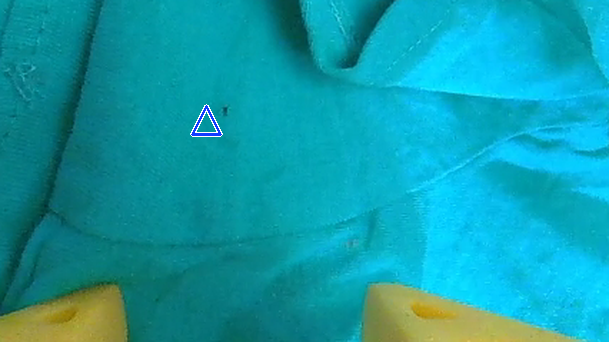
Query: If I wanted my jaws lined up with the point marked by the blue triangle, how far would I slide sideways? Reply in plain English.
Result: Roughly 0.006 m to the left.
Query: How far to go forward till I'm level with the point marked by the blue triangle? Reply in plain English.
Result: 0.016 m ahead.
